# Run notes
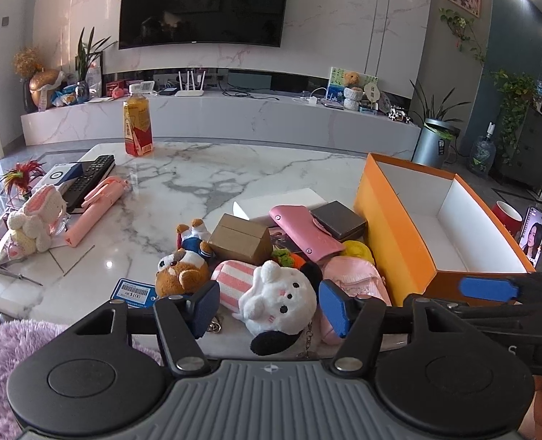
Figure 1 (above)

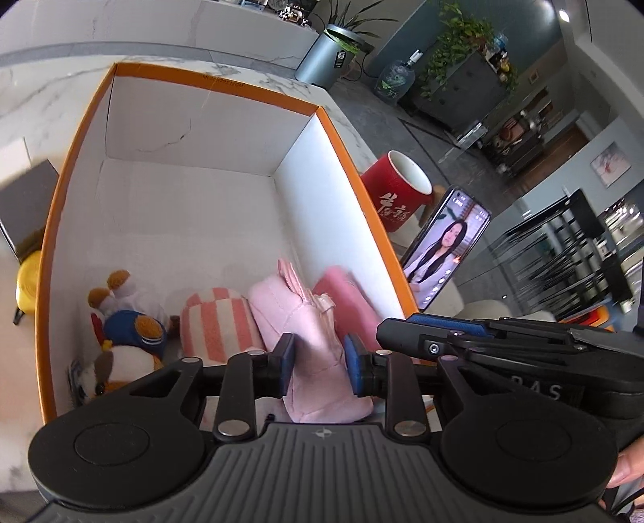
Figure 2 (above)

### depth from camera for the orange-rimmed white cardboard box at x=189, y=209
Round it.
The distance from the camera to the orange-rimmed white cardboard box at x=189, y=209 is 27 cm.

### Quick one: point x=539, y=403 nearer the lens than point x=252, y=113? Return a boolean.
True

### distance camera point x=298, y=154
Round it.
The range from the camera to point x=298, y=154 is 32 cm.

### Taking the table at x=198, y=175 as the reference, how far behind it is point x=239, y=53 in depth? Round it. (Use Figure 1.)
With the table at x=198, y=175 set to zero depth, point x=239, y=53 sits at 127 cm.

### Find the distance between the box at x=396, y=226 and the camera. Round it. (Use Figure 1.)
The box at x=396, y=226 sits 31 cm from the camera.

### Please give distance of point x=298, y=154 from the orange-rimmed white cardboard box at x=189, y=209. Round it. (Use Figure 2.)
distance from point x=298, y=154 to the orange-rimmed white cardboard box at x=189, y=209 is roughly 13 cm

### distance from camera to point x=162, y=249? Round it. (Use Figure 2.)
Along the camera's viewing axis, point x=162, y=249 is 24 cm out.

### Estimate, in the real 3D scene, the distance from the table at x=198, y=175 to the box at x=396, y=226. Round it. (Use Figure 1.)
As the crow flies, the table at x=198, y=175 to the box at x=396, y=226 is 37 cm.

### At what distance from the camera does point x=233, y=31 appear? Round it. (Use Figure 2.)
In camera coordinates, point x=233, y=31 has a depth of 135 cm.

